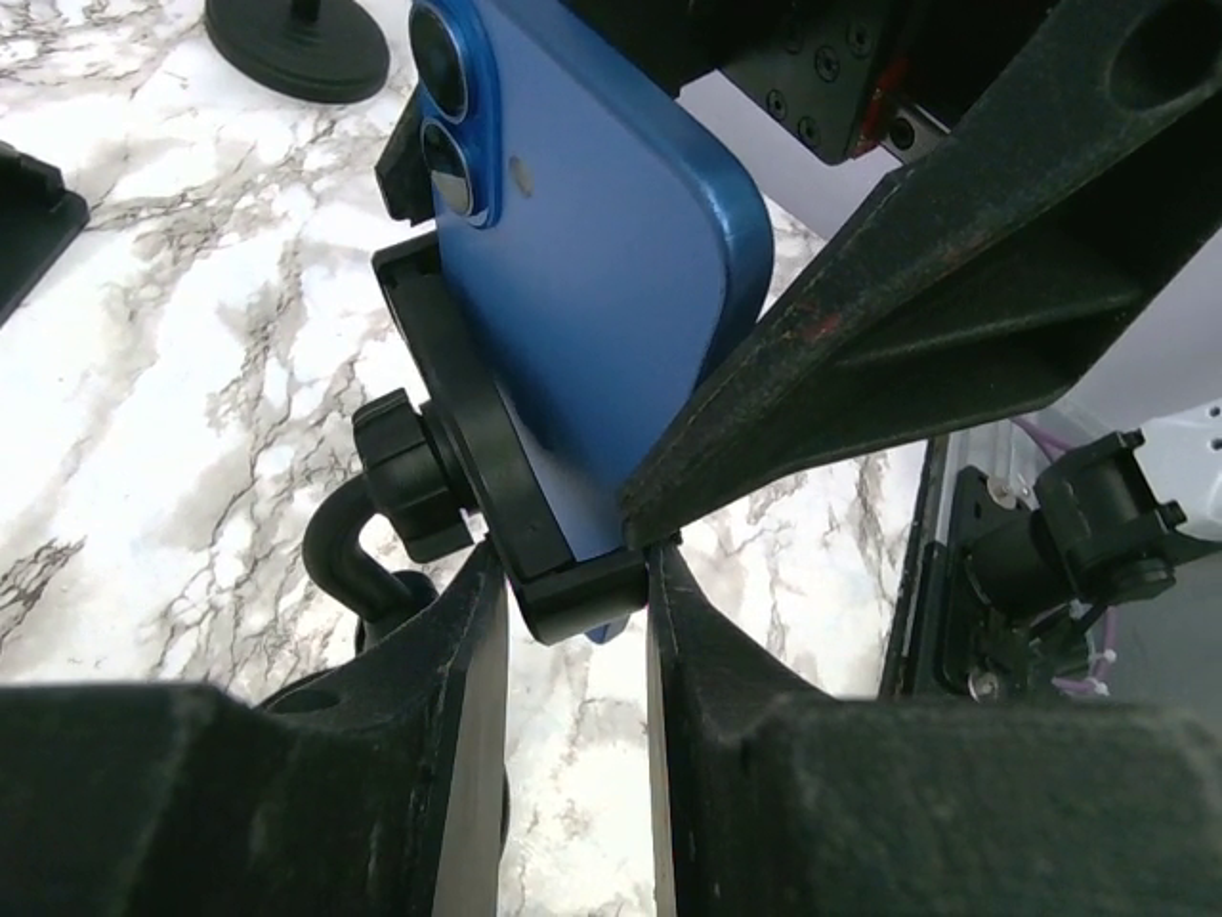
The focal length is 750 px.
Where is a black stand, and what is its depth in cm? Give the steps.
Location: (308, 48)
Opposite edges: (218, 51), (388, 51)
Size in pixels = 388 - 218 = 170 px
Physical size ≈ 10.8 cm
Distance from the camera = focal length * physical size / size in pixels = 750 * 10.8 / 170 = 47.6 cm
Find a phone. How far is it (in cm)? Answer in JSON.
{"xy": [604, 234], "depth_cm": 9.5}
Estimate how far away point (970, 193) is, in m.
0.079
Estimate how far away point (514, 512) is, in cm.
13.1
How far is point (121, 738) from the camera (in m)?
0.033
